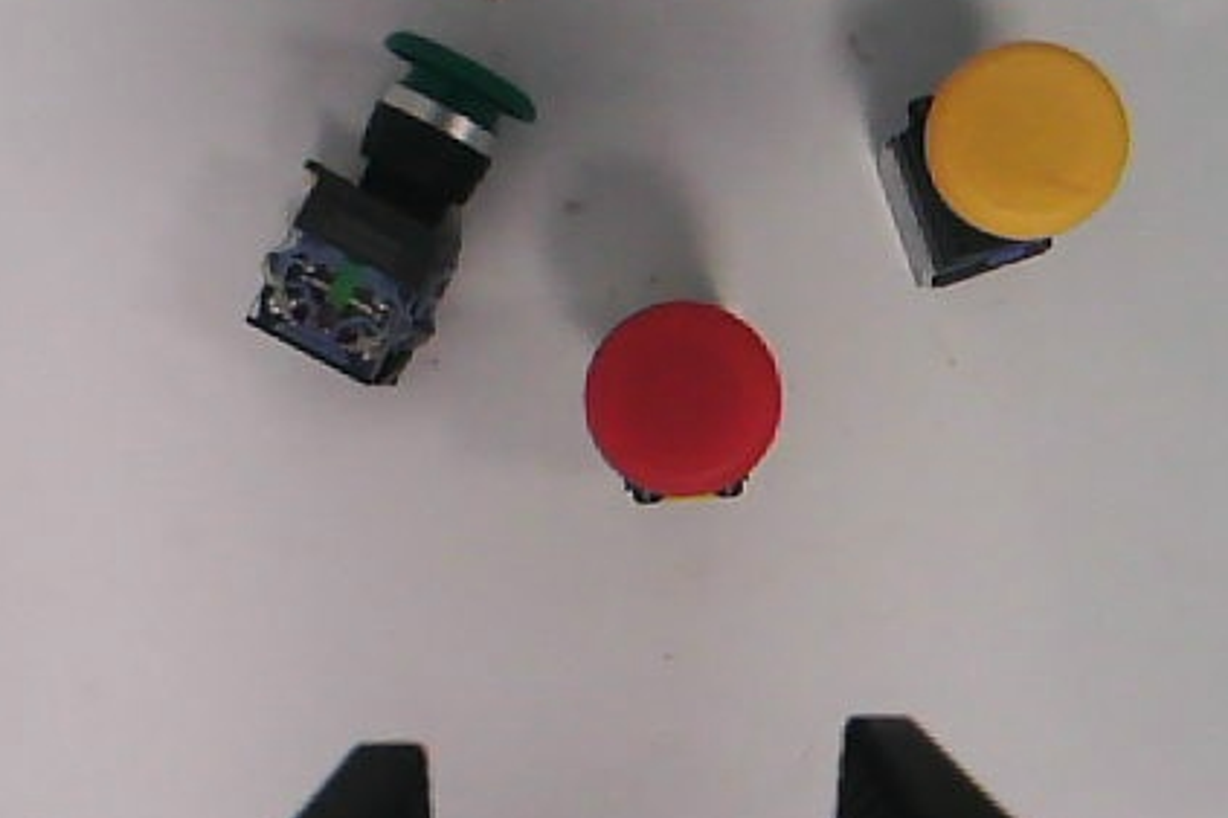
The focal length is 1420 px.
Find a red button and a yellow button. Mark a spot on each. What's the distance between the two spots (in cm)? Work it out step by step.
Red button: pixel (683, 395), depth ≈ 26.9 cm
Yellow button: pixel (1026, 129), depth ≈ 26.9 cm
Offset across the image ≈ 8.2 cm
Depth offset = 26.9 - 26.9 = 0.0 cm
Straight-line distance = √(offset across the image² + depth offset²) = √(8.2² + 0.0²) = 8.2 cm
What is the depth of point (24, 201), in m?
0.345
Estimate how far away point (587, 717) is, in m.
0.341
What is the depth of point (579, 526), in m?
0.341
